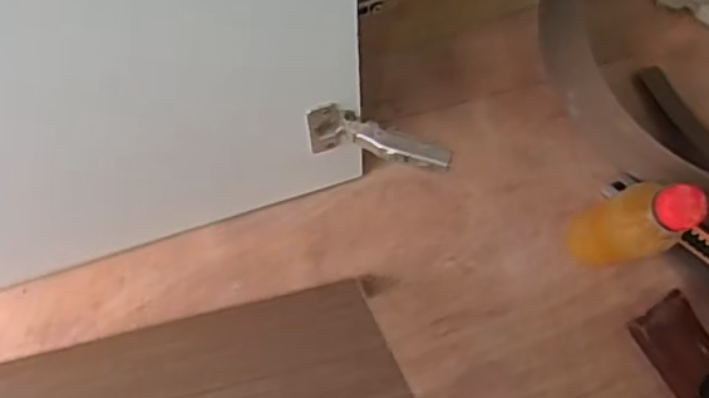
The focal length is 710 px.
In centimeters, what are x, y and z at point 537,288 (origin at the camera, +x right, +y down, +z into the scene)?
(16.0, 7.8, 62.1)

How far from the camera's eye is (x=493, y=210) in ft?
2.043

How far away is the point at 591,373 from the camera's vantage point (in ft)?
2.006

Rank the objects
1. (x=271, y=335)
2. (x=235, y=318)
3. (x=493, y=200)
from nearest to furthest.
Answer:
(x=271, y=335), (x=235, y=318), (x=493, y=200)

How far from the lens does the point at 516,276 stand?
0.621 m

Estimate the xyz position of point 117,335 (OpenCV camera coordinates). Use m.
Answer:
(-0.194, 0.112, 0.584)

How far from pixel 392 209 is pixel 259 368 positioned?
0.205 meters

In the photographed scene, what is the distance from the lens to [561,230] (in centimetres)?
62.7

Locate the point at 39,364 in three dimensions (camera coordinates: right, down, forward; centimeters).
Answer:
(-24.8, 13.0, 56.2)

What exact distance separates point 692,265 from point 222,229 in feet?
1.356

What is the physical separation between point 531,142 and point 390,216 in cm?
14.9

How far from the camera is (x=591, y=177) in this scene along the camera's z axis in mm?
642

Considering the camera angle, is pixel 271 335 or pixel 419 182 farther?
pixel 419 182

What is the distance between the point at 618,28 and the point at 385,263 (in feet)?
1.014

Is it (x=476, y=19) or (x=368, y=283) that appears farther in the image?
(x=476, y=19)

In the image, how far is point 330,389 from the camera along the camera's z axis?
16.27 inches

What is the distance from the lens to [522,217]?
2.049 feet

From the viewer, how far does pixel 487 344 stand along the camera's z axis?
61.0cm

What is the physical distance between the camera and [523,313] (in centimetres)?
61.8

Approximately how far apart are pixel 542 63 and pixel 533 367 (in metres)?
0.278

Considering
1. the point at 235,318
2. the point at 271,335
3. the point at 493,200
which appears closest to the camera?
the point at 271,335

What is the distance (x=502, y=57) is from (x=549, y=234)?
17.2 centimetres

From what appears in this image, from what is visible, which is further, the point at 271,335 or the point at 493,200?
the point at 493,200
